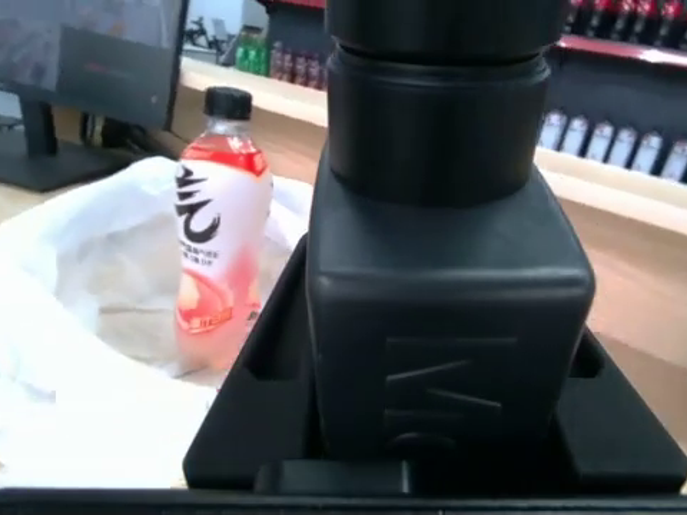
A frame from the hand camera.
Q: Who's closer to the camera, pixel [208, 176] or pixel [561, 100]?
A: pixel [208, 176]
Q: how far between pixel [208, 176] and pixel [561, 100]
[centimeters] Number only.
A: 180.8
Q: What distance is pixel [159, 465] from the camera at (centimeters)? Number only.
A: 26.1
